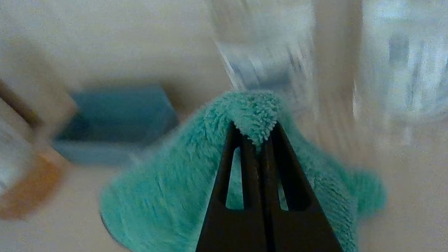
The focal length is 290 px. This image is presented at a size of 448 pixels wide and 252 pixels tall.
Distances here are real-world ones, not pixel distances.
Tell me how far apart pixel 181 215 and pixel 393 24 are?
14.2 centimetres

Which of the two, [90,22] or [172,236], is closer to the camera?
[172,236]

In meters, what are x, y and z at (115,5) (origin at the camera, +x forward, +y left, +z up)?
(0.215, 0.080, 0.089)

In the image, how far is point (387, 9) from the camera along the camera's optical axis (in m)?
0.14

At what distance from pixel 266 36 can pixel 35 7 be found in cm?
19.2

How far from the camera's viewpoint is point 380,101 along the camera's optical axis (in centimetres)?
16.7

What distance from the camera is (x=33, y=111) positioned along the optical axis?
1.110ft

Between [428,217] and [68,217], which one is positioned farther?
[68,217]

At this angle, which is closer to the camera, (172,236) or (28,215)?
(172,236)

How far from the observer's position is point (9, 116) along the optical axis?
335 millimetres

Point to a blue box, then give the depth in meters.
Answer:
[114,121], 0.282 meters

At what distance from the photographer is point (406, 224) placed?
16.0 cm

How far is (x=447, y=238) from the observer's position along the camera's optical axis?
150mm

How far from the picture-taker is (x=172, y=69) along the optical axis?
0.817 feet

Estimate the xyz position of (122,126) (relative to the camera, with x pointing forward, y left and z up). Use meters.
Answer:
(0.284, 0.100, 0.000)

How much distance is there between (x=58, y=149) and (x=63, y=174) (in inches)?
0.95

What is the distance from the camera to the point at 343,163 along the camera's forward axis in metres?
0.20

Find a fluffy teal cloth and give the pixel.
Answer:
(157, 192)

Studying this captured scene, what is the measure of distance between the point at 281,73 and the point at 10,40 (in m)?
0.25
